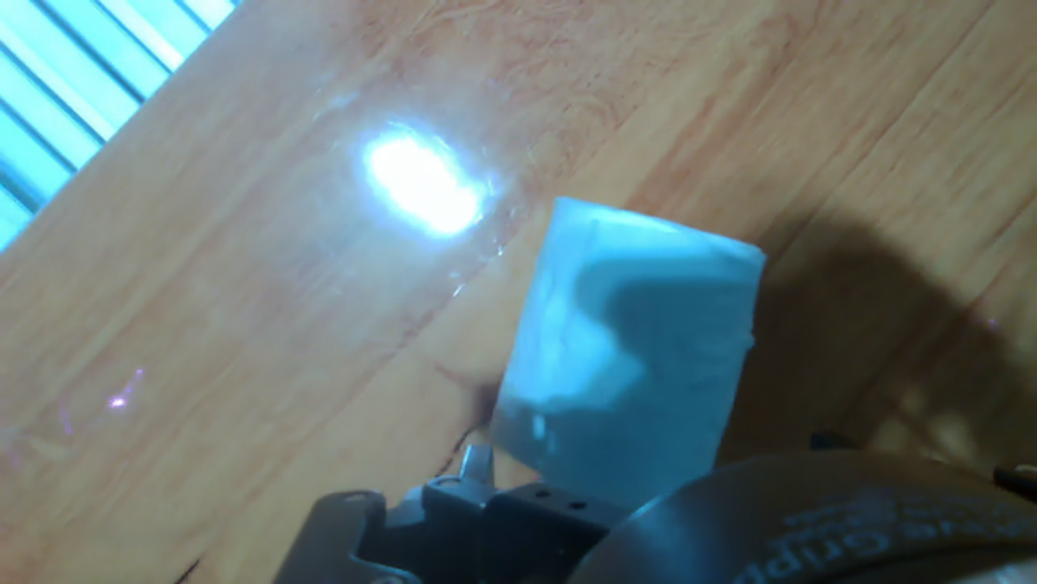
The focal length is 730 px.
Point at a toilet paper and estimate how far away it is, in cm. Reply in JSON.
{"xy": [635, 325], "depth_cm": 27.2}
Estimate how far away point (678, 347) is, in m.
0.274
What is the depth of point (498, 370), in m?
0.363
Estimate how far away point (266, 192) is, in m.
0.350
